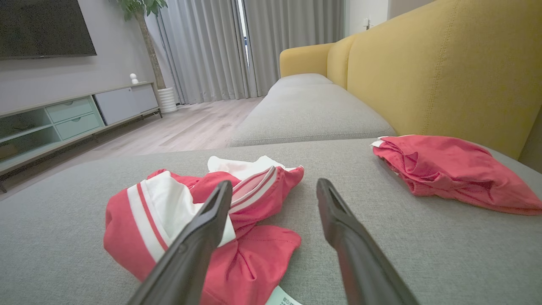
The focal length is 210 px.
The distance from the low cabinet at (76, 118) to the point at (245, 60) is 256 cm.
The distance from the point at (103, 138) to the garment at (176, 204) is 282 cm.
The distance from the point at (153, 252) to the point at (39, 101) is 273 cm.
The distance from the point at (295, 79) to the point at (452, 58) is 169 cm.
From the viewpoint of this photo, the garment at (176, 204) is 20 cm away.
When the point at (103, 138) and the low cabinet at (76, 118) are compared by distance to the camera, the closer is the low cabinet at (76, 118).
